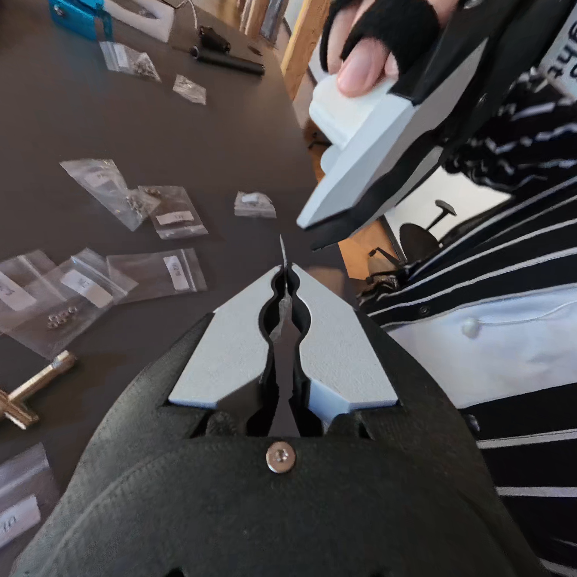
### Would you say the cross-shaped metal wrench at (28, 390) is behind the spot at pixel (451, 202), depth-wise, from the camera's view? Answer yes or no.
no

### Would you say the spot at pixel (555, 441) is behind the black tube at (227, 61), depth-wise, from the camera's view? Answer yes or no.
no

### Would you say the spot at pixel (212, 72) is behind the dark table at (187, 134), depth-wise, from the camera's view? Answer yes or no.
yes

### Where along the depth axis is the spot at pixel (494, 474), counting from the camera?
roughly 18.4 centimeters

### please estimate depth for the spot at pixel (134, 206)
roughly 20.3 centimeters

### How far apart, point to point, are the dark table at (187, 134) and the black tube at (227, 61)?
roughly 26.3 centimeters

